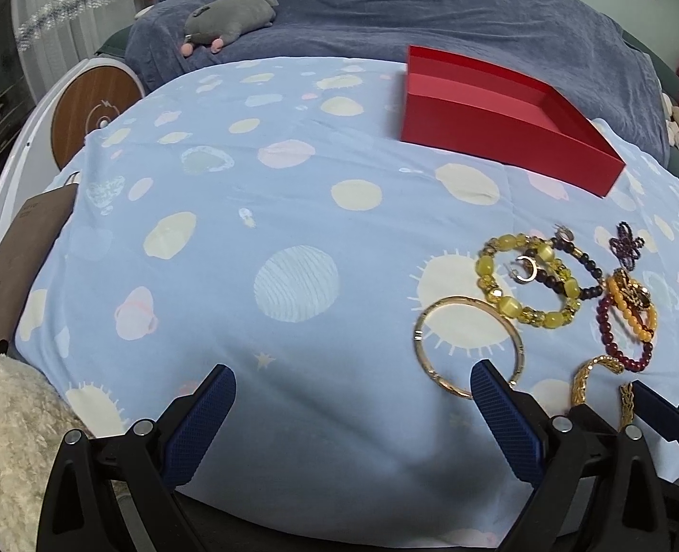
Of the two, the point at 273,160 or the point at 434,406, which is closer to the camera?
the point at 434,406

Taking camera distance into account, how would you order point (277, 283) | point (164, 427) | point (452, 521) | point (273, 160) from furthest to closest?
point (273, 160), point (277, 283), point (452, 521), point (164, 427)

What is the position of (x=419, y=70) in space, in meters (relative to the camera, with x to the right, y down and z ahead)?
(0.118, -0.316, 0.358)

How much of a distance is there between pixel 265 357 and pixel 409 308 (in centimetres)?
7.7

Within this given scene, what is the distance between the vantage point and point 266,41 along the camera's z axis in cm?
74.2

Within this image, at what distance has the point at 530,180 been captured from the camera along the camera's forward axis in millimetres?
218

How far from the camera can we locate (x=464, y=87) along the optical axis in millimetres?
347

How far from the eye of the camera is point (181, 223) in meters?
0.189

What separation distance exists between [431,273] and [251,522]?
0.160 metres

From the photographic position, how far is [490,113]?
193 mm

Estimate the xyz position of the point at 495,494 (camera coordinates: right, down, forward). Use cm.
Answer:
(7.1, 10.1, 9.3)

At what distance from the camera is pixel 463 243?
175 millimetres

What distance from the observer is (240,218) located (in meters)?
0.189

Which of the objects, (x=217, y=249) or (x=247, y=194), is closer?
(x=217, y=249)

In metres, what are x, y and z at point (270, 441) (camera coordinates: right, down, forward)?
(-0.031, 0.073, 0.113)

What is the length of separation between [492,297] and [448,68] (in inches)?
15.34

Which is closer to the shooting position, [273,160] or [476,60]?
[273,160]

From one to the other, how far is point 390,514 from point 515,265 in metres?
0.160

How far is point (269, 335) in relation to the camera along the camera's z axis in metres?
0.143

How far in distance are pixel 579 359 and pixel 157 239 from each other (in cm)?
28.9

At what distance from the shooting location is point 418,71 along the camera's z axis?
0.361 metres

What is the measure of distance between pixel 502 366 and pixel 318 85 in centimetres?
37.9

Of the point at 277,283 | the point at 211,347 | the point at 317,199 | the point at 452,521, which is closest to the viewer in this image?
the point at 452,521
